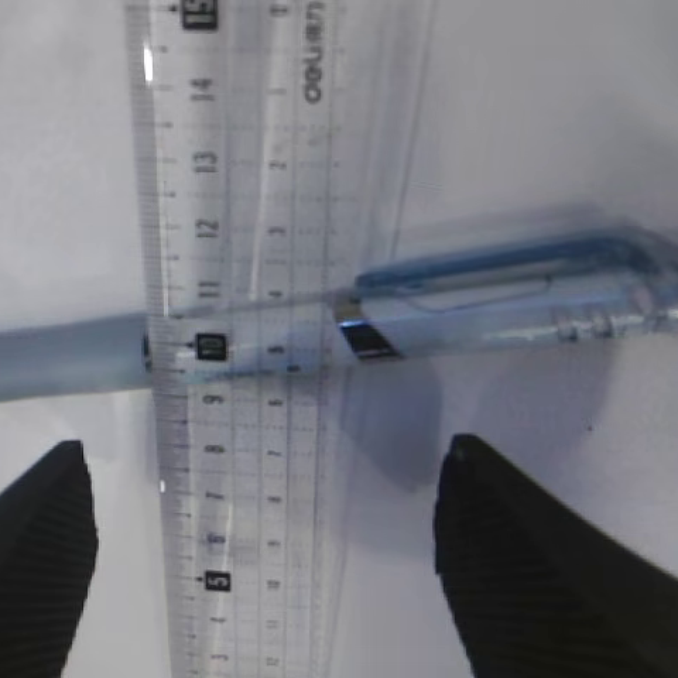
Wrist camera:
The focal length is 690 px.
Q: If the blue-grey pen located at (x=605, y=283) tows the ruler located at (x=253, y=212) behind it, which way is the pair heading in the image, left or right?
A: right
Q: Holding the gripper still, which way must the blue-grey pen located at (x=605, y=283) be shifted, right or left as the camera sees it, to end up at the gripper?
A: left
